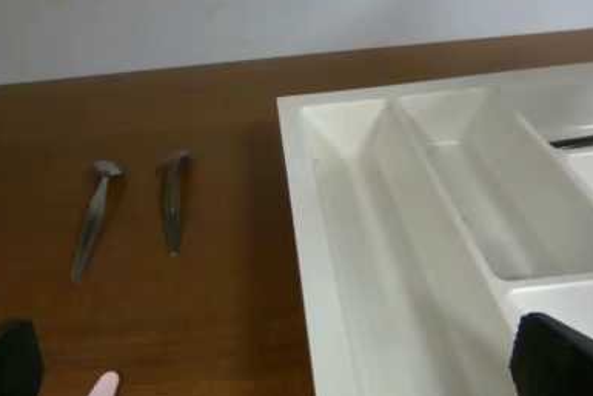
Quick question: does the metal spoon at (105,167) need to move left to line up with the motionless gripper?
No.
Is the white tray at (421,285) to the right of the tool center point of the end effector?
Yes.
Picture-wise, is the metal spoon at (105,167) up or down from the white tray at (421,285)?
Up.
